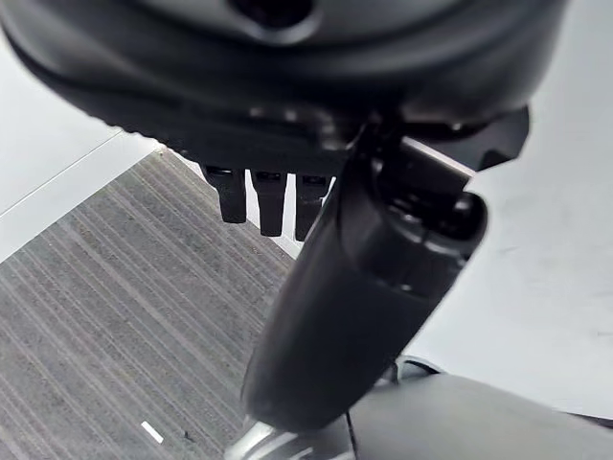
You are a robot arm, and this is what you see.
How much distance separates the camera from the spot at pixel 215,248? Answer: 682 mm.
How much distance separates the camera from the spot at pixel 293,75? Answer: 47 mm.
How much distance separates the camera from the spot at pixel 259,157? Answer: 69 mm.
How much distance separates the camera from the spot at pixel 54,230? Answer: 647 mm.
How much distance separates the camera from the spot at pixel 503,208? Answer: 172 mm.
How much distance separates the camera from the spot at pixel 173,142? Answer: 65 mm.
